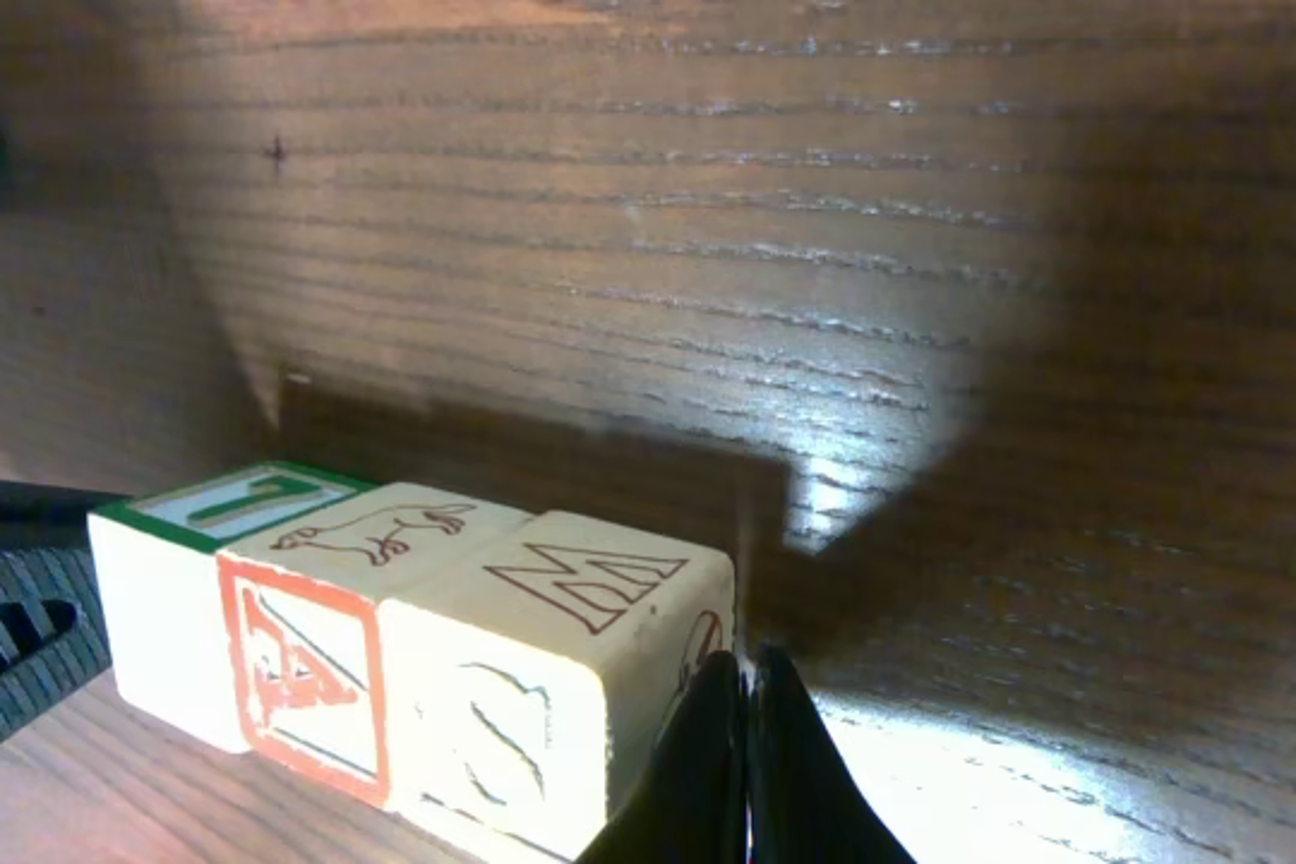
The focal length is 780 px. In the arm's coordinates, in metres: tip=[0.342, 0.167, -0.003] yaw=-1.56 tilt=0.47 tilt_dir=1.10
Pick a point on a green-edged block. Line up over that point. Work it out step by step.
Green-edged block: at (224, 507)
Where the gripper would land: (759, 678)
Gap right in the image ≈ -0.077 m
Gap up in the image ≈ 0.019 m
Image right, in the arm's axes = (cos(yaw), sin(yaw)) = (cos(-1.56), sin(-1.56)) = (0.011, -1.000)
Image up, in the arm's axes = (-sin(yaw), cos(yaw)) = (1.000, 0.011)
Move = gap right · image right + gap up · image up = -0.077 · (0.011, -1.000) + 0.019 · (1.000, 0.011) = (0.018, 0.077) m
New position = tip + move = (0.342, 0.167) + (0.018, 0.077) = (0.360, 0.244) m
Length of the move = √(0.018² + 0.077²) = 0.079 m
Lined up before the move (within 0.02 m)? 0.079 ≥ 0.02, so no
